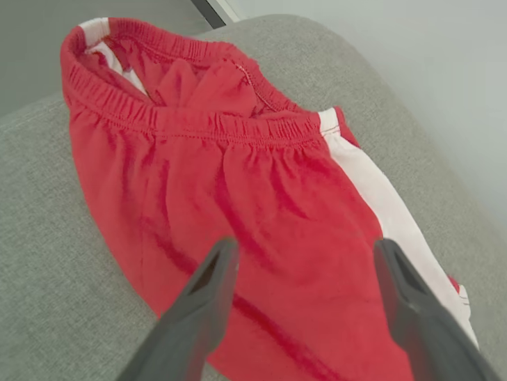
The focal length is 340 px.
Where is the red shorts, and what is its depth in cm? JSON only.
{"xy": [238, 203], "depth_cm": 17.8}
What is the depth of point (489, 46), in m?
0.35
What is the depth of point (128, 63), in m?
0.18
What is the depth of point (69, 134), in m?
0.17
